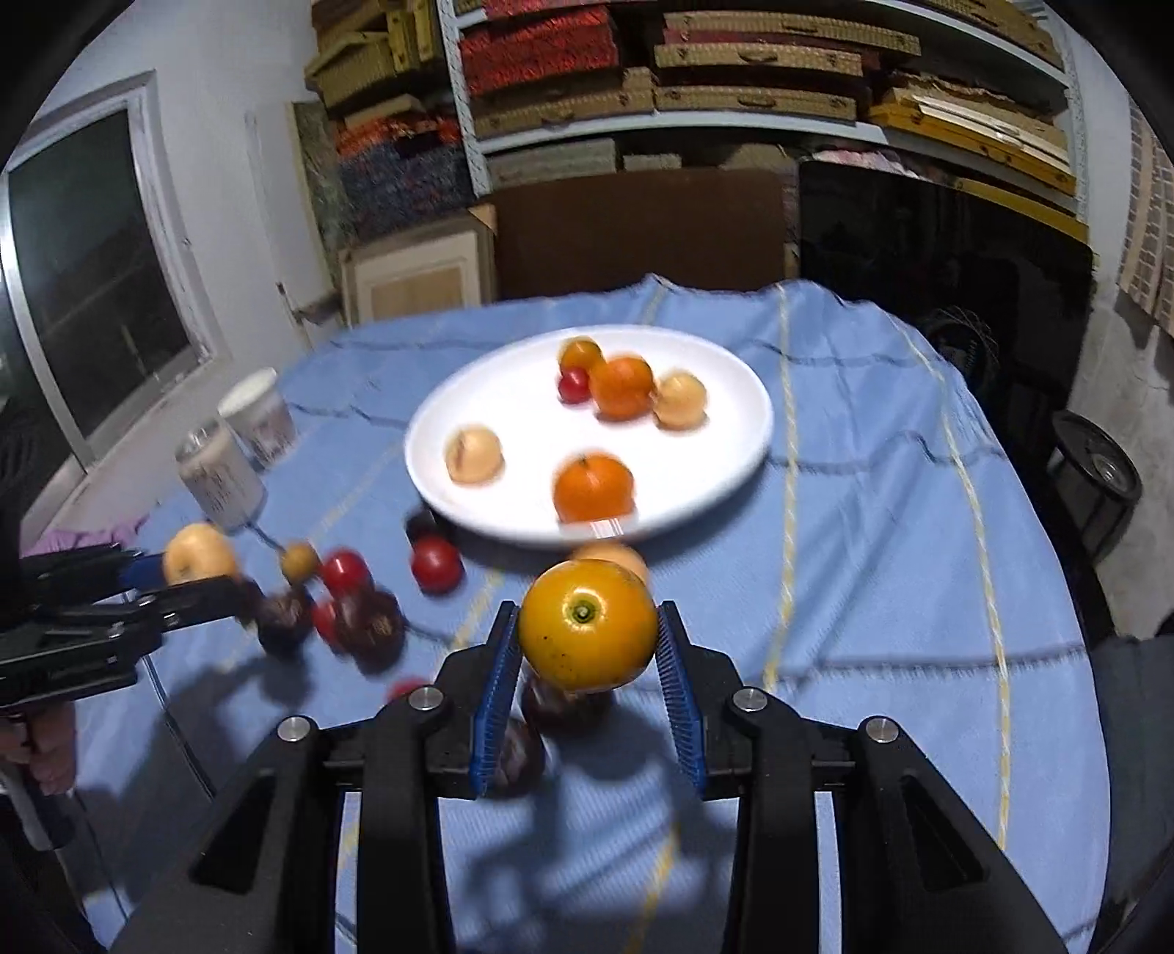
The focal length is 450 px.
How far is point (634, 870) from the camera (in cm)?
13.2
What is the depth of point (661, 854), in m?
0.136
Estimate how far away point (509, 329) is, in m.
0.527
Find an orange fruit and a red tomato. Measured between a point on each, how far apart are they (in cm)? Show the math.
Orange fruit: at (585, 617), depth ~ 10.2 cm
Red tomato: at (438, 568), depth ~ 23.5 cm
Gap across the image ~ 8.2 cm
Depth gap = 23.5 - 10.2 = 13.3 cm
Distance = sqrt(gap across the image**2 + depth gap**2) = sqrt(8.2**2 + 13.3**2) = 15.6 cm
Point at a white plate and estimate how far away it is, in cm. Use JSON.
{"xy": [682, 472], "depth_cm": 28.5}
